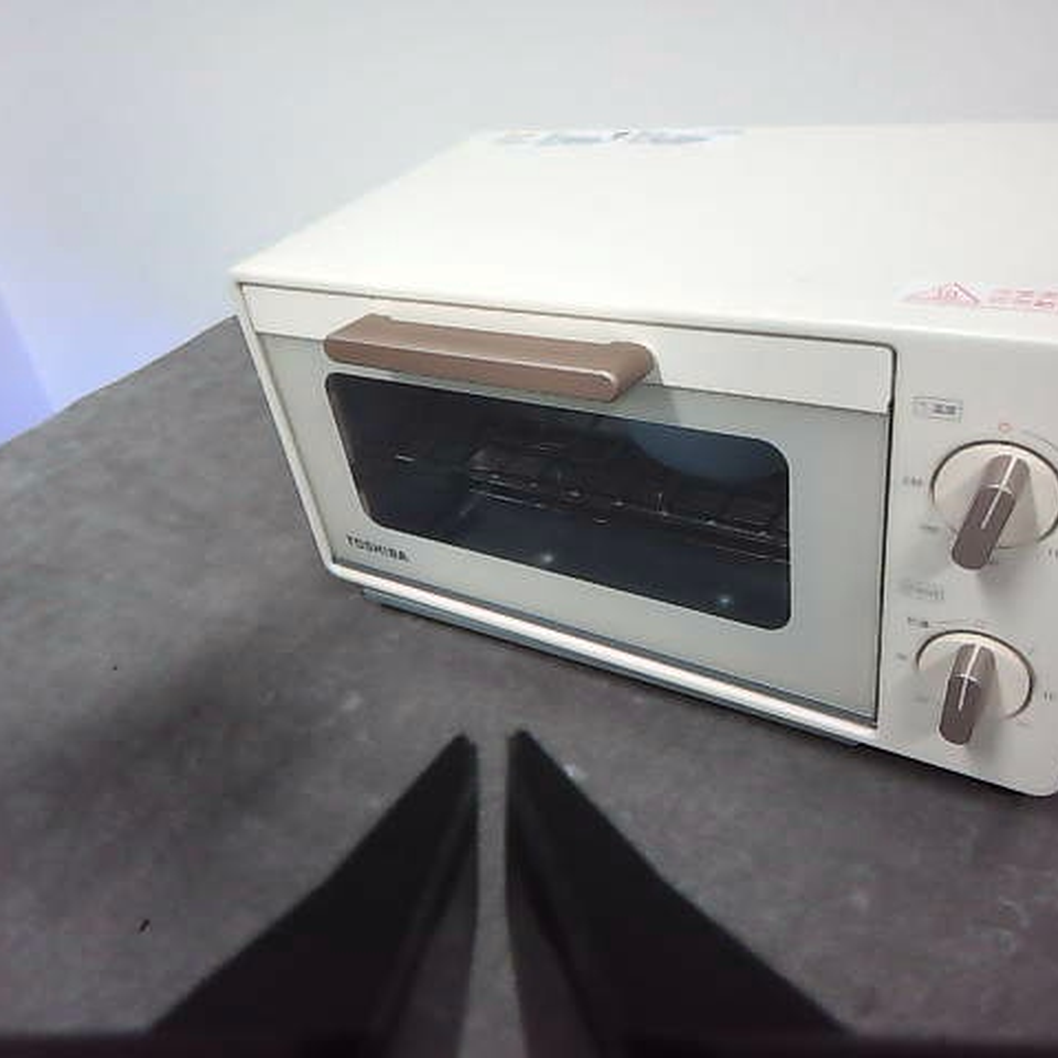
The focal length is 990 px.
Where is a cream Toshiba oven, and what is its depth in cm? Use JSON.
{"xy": [761, 419], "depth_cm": 33.6}
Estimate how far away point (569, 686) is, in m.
0.483
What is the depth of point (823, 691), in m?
0.395
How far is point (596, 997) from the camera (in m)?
0.070
